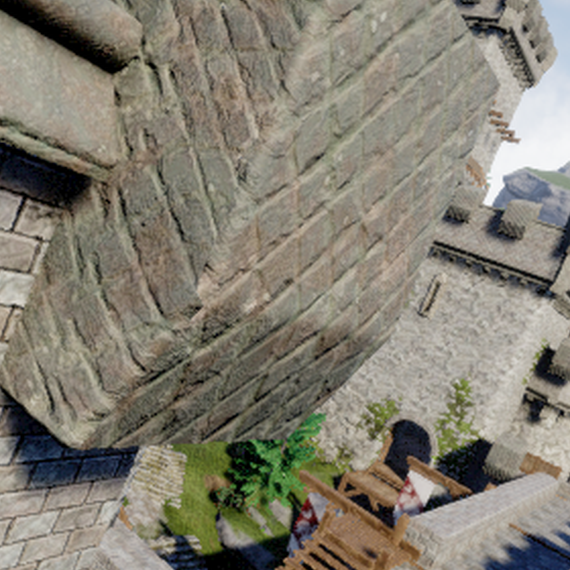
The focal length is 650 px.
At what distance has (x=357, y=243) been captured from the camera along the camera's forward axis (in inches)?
91.1

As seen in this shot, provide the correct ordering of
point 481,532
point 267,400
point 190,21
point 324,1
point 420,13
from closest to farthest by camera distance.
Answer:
point 324,1, point 190,21, point 420,13, point 267,400, point 481,532

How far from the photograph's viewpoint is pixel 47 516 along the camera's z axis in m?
2.60

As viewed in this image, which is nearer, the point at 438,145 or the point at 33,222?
the point at 33,222

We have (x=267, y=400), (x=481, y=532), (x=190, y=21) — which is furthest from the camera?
(x=481, y=532)

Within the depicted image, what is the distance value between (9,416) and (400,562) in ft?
57.6

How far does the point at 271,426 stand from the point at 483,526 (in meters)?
22.1

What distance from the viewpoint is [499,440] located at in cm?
3633

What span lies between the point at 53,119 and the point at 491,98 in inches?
72.3

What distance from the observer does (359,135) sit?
2056 mm

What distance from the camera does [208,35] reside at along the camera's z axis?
186 cm

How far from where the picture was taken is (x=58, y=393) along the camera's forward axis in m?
1.93

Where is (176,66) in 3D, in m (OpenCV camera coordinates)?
(-0.33, -0.66, 1.91)

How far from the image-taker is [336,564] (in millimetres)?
16899

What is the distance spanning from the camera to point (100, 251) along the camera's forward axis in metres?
1.94

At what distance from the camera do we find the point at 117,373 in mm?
1828

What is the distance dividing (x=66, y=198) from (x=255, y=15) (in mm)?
829

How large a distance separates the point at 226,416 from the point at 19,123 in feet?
4.27

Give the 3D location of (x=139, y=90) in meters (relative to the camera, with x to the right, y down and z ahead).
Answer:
(-0.46, -0.61, 1.97)

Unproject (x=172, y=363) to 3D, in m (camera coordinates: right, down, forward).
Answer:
(-0.34, 0.23, 1.89)

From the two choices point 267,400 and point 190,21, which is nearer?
point 190,21

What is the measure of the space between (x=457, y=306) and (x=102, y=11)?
39.5 meters

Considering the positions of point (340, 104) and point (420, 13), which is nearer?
point (340, 104)
